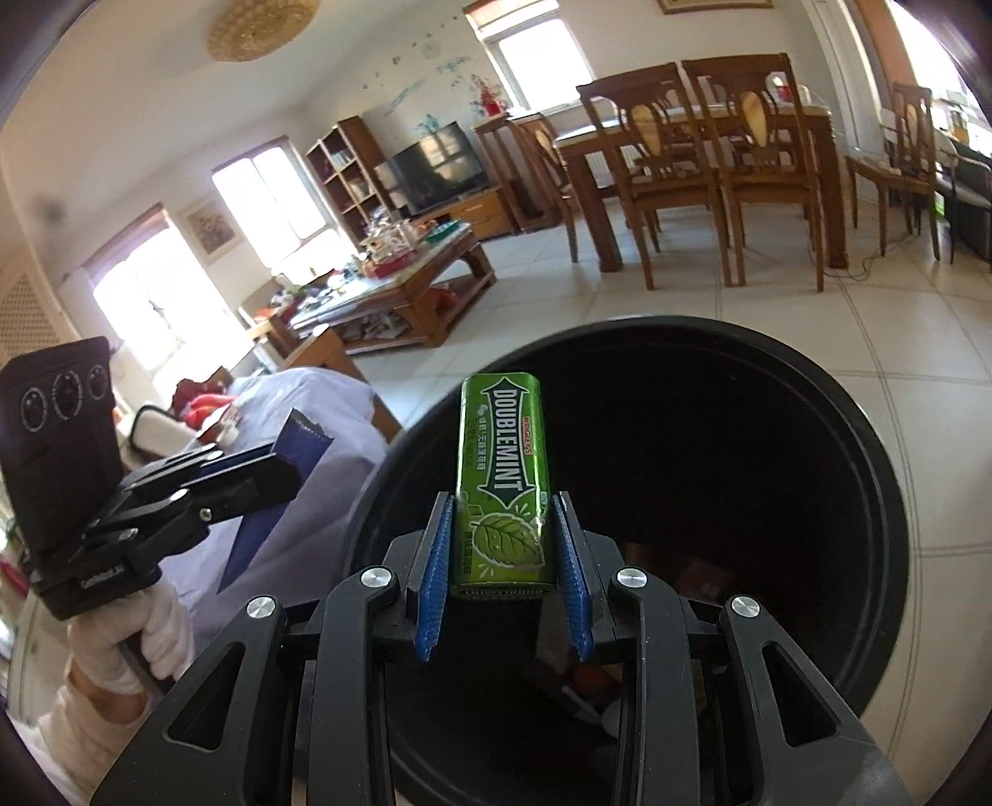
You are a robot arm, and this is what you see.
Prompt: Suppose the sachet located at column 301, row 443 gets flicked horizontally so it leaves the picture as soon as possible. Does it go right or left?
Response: left

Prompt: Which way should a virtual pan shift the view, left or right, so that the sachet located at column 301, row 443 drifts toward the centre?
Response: left

